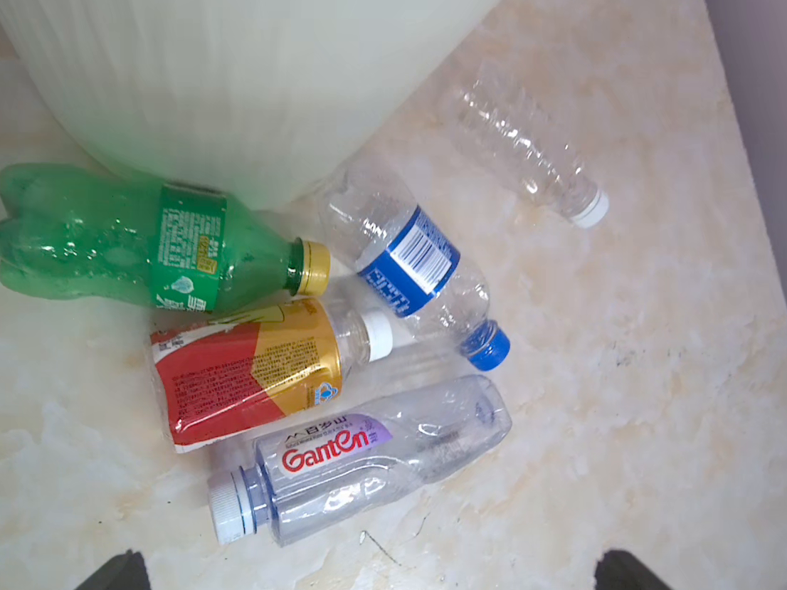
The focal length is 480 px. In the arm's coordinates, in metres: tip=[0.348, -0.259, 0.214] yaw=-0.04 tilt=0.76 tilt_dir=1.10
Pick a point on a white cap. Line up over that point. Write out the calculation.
White cap: pixel (228, 499)
Where the gripper would land: (242, 484)
Error right in the picture ~ -0.007 m
Error up in the picture ~ -0.006 m
Picture right, in the arm's axes = (cos(yaw), sin(yaw)) = (cos(-0.04), sin(-0.04)) = (0.999, -0.040)
Picture up, in the arm's axes = (-sin(yaw), cos(yaw)) = (0.040, 0.999)
Move = error right * picture right + error up * picture up = -0.007 * (0.999, -0.040) + (-0.006) * (0.040, 0.999) = (-0.007, -0.006) m
Goal = tip + move = (0.348, -0.259) + (-0.007, -0.006) = (0.341, -0.265) m
Distance to move = sqrt((-0.007)**2 + (-0.006)**2) = 0.009 m
Lined up before the move (within 0.02 m)? 0.009 < 0.02, so yes
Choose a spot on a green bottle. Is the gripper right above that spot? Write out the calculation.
Green bottle: pixel (143, 240)
Where the gripper would land: (242, 484)
Error right in the picture ~ -0.054 m
Error up in the picture ~ 0.108 m
Picture right, in the arm's axes = (cos(yaw), sin(yaw)) = (cos(-0.04), sin(-0.04)) = (0.999, -0.040)
Picture up, in the arm's axes = (-sin(yaw), cos(yaw)) = (0.040, 0.999)
Move = error right * picture right + error up * picture up = -0.054 * (0.999, -0.040) + 0.108 * (0.040, 0.999) = (-0.050, 0.110) m
Goal = tip + move = (0.348, -0.259) + (-0.050, 0.110) = (0.298, -0.149) m
Distance to move = sqrt((-0.050)**2 + 0.110**2) = 0.121 m
Lined up (within 0.02 m)? 0.121 >= 0.02, so no
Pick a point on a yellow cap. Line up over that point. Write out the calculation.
Yellow cap: pixel (314, 282)
Where the gripper would land: (242, 484)
Error right in the picture ~ 0.035 m
Error up in the picture ~ 0.102 m
Picture right, in the arm's axes = (cos(yaw), sin(yaw)) = (cos(-0.04), sin(-0.04)) = (0.999, -0.040)
Picture up, in the arm's axes = (-sin(yaw), cos(yaw)) = (0.040, 0.999)
Move = error right * picture right + error up * picture up = 0.035 * (0.999, -0.040) + 0.102 * (0.040, 0.999) = (0.039, 0.100) m
Goal = tip + move = (0.348, -0.259) + (0.039, 0.100) = (0.387, -0.159) m
Distance to move = sqrt(0.039**2 + 0.100**2) = 0.107 m
Lined up before the move (within 0.02 m)? 0.107 >= 0.02, so no
